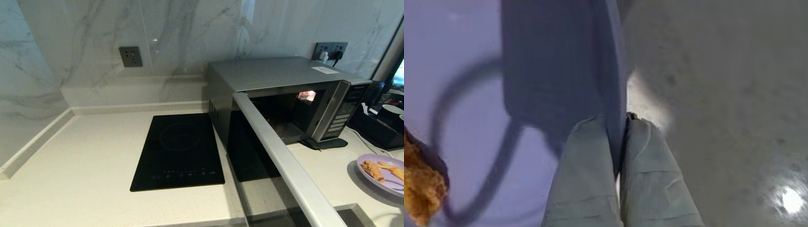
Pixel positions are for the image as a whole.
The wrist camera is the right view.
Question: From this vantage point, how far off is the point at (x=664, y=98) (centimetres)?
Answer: It's about 20.1 centimetres away.

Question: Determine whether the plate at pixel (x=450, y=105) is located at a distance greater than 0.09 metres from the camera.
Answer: yep

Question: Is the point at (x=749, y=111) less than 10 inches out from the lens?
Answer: yep

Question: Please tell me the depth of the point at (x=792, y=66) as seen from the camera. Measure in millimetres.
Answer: Close to 180 millimetres.

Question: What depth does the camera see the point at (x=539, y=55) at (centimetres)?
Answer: It's roughly 16.3 centimetres from the lens.

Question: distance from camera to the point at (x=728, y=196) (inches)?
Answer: Roughly 8.3 inches from the viewpoint.

